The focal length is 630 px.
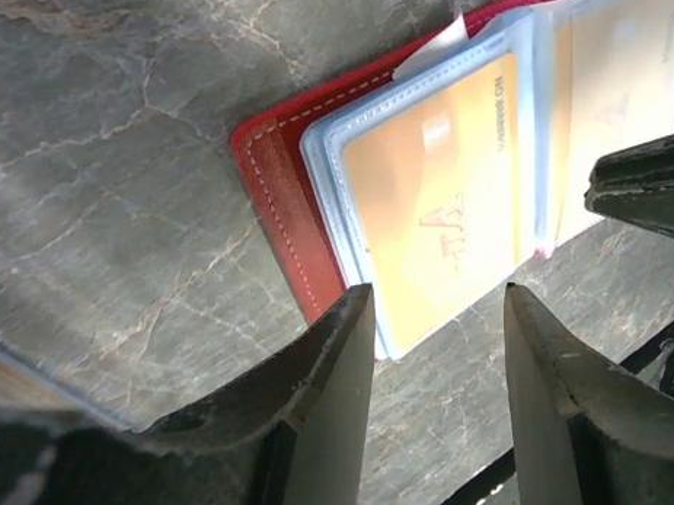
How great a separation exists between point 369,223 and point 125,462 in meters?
0.123

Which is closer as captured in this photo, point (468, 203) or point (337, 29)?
point (337, 29)

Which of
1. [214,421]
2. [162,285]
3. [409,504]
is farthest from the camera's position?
[409,504]

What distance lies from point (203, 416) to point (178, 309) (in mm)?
90

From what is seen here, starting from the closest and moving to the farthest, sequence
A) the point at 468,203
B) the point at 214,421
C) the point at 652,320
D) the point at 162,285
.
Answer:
the point at 214,421 → the point at 162,285 → the point at 468,203 → the point at 652,320

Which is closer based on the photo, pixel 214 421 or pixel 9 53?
pixel 214 421

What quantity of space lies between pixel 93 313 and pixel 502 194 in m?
0.112

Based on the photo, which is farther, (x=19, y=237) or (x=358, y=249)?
(x=358, y=249)

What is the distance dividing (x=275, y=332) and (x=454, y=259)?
56 millimetres

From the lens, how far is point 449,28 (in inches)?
5.82

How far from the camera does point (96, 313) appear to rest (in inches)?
6.04

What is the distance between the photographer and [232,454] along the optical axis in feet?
0.164

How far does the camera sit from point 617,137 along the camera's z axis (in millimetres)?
195

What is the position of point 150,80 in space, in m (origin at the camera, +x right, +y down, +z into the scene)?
(-0.035, -0.033, 0.127)

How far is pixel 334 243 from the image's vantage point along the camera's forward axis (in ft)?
0.538

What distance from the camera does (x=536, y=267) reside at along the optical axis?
24.0 cm

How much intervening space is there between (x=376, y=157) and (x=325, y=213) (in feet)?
0.060

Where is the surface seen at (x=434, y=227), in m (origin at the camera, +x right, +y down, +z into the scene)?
(0.028, -0.007, 0.176)

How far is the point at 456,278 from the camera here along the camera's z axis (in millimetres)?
195

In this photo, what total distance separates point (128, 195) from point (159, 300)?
0.031 m

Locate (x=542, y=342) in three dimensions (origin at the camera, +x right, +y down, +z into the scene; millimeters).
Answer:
(33, 15, 100)

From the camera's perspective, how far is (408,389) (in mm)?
243

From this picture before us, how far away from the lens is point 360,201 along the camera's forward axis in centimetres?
15.5
